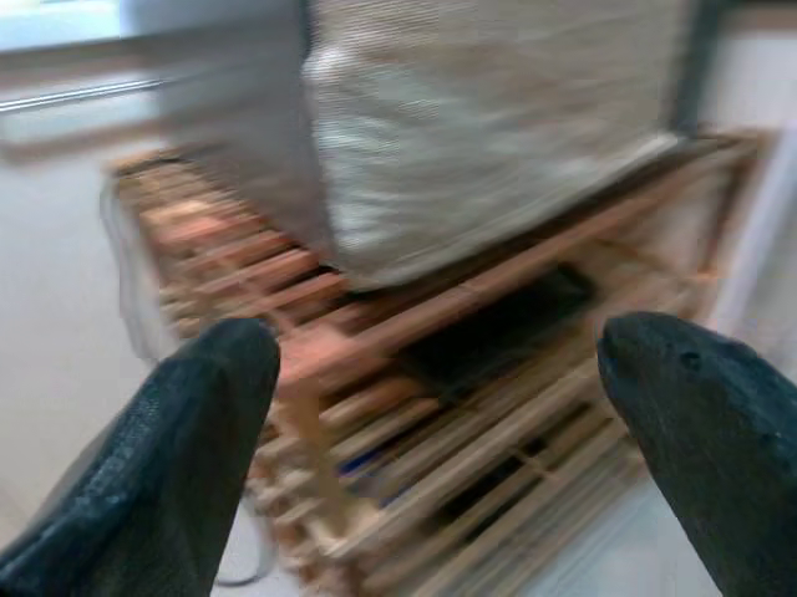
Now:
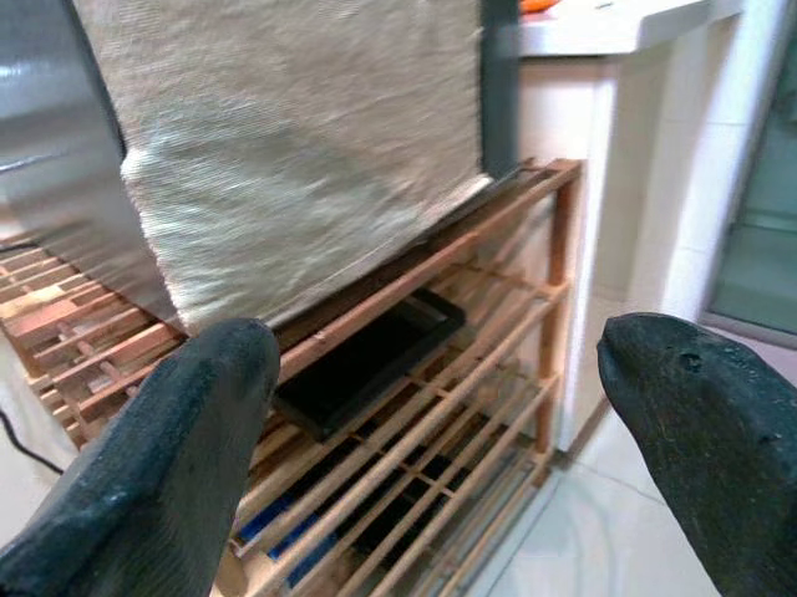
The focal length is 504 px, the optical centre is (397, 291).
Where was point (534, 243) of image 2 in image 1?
[689, 222]
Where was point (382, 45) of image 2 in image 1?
out of view
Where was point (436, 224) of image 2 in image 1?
[604, 181]
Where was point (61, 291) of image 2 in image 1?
[204, 207]
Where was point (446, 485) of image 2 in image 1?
[546, 467]
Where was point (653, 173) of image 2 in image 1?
out of view
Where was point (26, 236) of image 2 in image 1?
[174, 152]
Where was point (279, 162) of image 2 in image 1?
[468, 81]
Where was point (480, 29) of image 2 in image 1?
out of view
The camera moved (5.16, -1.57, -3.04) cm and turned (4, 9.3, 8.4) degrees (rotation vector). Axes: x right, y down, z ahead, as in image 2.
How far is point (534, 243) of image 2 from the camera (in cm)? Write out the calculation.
Same point in image 1: (689, 222)
Lens distortion: small
Corrected for the turn = (689, 222) rotated by (-4, -9.3, -8.4) degrees = (577, 228)
Disparity in x = 577 − 534 = 43 px
Pixels from centre = 577 − 397 = 180 px
Depth = (focal length × move right − pixels from centre × move ahead) ÷ disparity = (504 × 5.16 − 180 × (-3.04)) ÷ 43 = (2600.64 − (-547.2)) ÷ 43 = 3147.84 ÷ 43 = 73.2 cm
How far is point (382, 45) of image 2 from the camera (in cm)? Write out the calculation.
Same point in image 1: out of view, so can't triangulate
Depth by eye ≈ 35.1 cm
